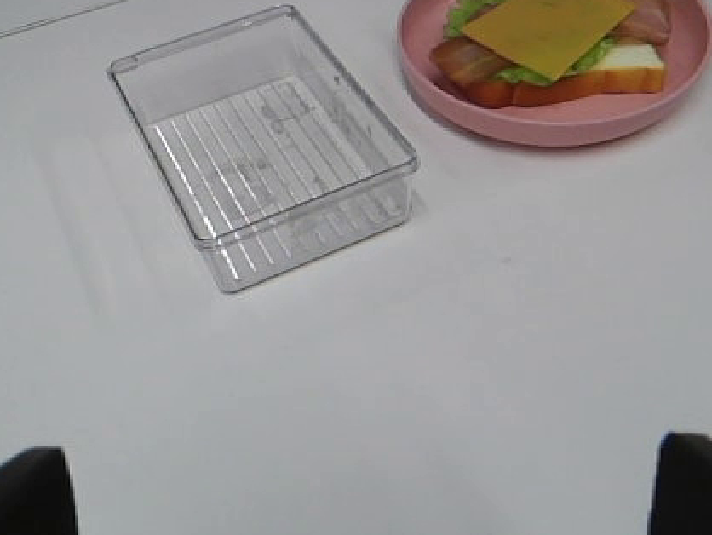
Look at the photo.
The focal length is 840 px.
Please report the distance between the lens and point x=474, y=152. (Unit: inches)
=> 21.2 inches
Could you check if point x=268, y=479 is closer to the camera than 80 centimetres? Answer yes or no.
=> Yes
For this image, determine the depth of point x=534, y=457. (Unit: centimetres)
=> 39.2 centimetres
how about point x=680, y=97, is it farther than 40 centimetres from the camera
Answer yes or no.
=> Yes
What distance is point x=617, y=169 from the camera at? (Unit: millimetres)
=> 518 millimetres
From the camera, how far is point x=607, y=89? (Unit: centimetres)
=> 55.4 centimetres
